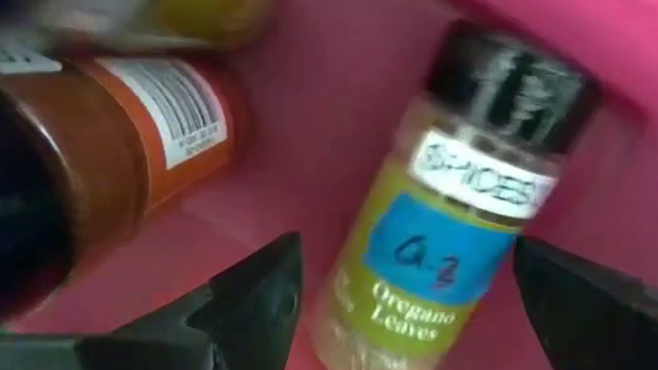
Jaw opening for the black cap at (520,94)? 2.0cm
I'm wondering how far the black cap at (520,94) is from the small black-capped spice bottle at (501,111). 0.6cm
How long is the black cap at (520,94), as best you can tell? 3.8cm
